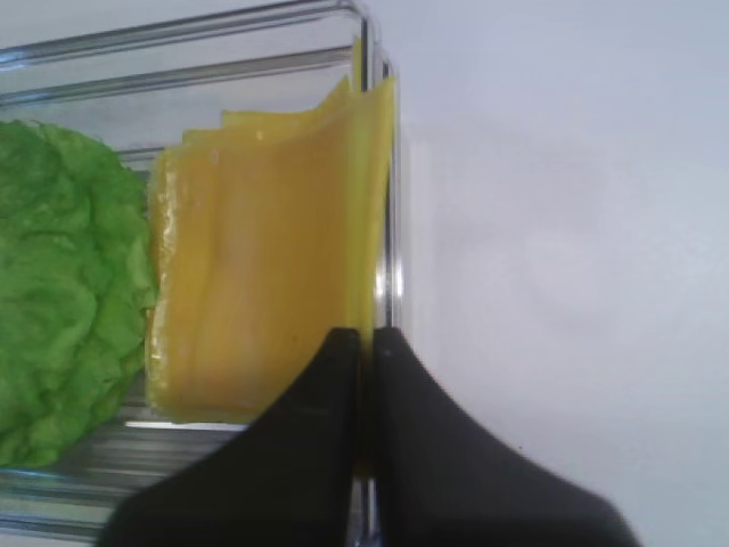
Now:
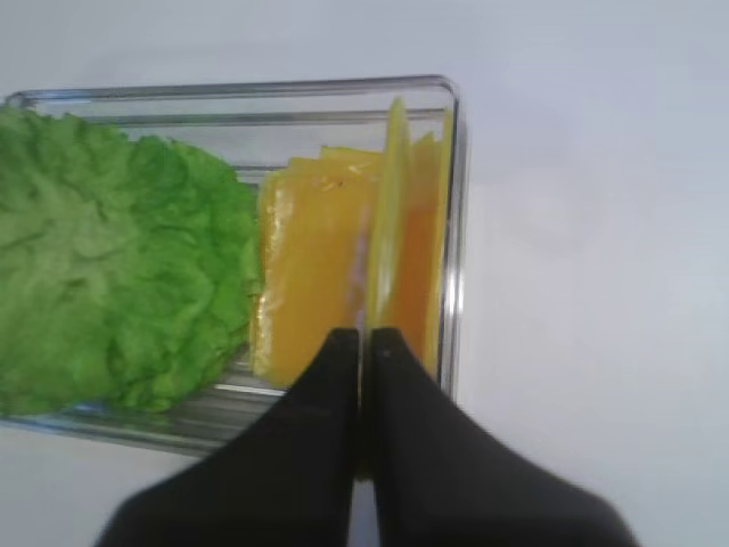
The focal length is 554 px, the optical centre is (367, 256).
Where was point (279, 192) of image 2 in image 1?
[171, 174]
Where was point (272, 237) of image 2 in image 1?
[165, 232]
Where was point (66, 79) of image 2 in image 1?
out of view
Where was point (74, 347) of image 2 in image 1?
out of view
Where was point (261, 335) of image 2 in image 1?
[157, 357]
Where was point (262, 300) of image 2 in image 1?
[157, 313]
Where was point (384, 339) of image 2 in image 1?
on the gripper
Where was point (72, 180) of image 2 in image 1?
out of view
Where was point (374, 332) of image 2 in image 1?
on the gripper
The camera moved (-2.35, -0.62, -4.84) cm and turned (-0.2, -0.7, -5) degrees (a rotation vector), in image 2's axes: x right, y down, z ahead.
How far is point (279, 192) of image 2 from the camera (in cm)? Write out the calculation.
Match in image 1: (171, 174)
Lens distortion: small
Without the rotation = (171, 174) rotated by (0.2, 0.7, 5) degrees = (186, 156)
Shift in x = 186 − 279 = -93 px
Pixels from centre = 186 − 367 = -181 px
Depth = (focal length × move right − pixels from centre × move ahead) ÷ shift = (554 × (-2.35) − (-181) × (-4.84)) ÷ (-93) = (-1301.9 − 876.04) ÷ (-93) = -2177.94 ÷ (-93) = 23.4 cm
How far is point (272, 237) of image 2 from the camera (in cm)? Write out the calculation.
Match in image 1: (165, 232)
Lens distortion: small
Without the rotation = (165, 232) rotated by (0.2, 0.7, 5) degrees = (176, 213)
Shift in x = 176 − 272 = -96 px
Pixels from centre = 176 − 367 = -191 px
Depth = (focal length × move right − pixels from centre × move ahead) ÷ shift = (554 × (-2.35) − (-191) × (-4.84)) ÷ (-96) = (-1301.9 − 924.44) ÷ (-96) = -2226.34 ÷ (-96) = 23.2 cm
